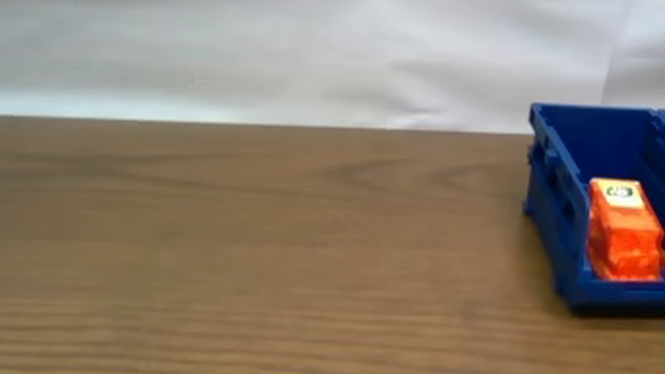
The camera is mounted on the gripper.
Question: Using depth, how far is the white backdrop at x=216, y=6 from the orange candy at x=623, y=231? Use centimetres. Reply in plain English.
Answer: Taking depth into account, the white backdrop at x=216, y=6 and the orange candy at x=623, y=231 are 39.9 centimetres apart.

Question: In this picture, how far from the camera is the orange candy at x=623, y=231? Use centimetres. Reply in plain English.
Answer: Seen from the camera, the orange candy at x=623, y=231 lies at a depth of 37.9 centimetres.

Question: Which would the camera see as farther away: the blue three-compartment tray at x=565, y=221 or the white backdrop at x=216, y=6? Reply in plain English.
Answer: Of the pair the blue three-compartment tray at x=565, y=221 and the white backdrop at x=216, y=6, the one farther out is the white backdrop.

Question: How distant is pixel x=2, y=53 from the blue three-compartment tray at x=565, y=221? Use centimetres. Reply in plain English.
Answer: The distance from the blue three-compartment tray at x=565, y=221 to pixel x=2, y=53 is 52.5 centimetres.

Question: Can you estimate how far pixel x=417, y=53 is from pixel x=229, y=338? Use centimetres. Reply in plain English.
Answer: Going straight from pixel x=229, y=338 to pixel x=417, y=53 covers 33.4 centimetres.

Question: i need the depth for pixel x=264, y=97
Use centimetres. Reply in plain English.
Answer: From where the picture was taken, pixel x=264, y=97 is about 62.6 centimetres away.

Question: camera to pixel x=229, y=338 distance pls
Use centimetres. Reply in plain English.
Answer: The z-distance from the camera to pixel x=229, y=338 is 36.8 centimetres.

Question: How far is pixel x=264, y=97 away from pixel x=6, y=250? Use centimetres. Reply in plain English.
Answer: Measured in 3D, the distance from pixel x=264, y=97 to pixel x=6, y=250 is 26.3 centimetres.

